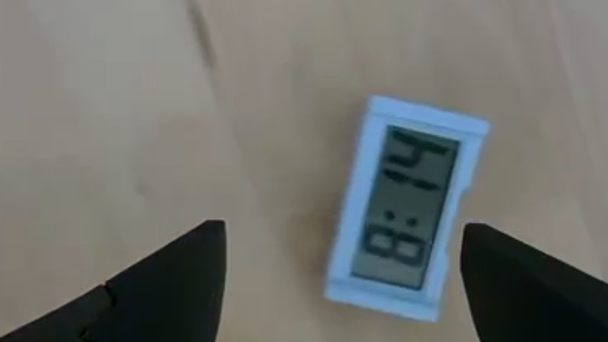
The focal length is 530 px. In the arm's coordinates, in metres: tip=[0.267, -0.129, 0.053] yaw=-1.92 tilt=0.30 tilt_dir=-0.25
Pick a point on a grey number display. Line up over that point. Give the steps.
Grey number display: at (406, 207)
Going straight down, the gripper lands at: (330, 197)
Offset right in the image ≈ 0.023 m
Offset up in the image ≈ -0.001 m
Image right, in the arm's axes = (cos(yaw), sin(yaw)) = (cos(-1.92), sin(-1.92)) = (-0.342, -0.940)
Image up, in the arm's axes = (-sin(yaw), cos(yaw)) = (0.940, -0.342)
Move = offset right × image right + offset up × image up = 0.023 × (-0.342, -0.940) + (-0.001) × (0.940, -0.342) = (-0.009, -0.021) m
New position = tip + move = (0.267, -0.129) + (-0.009, -0.021) = (0.258, -0.150) m
Length of the move = √((-0.009)² + (-0.021)²) = 0.023 m
Already lined up (within 0.02 m)? 0.023 ≥ 0.02, so no
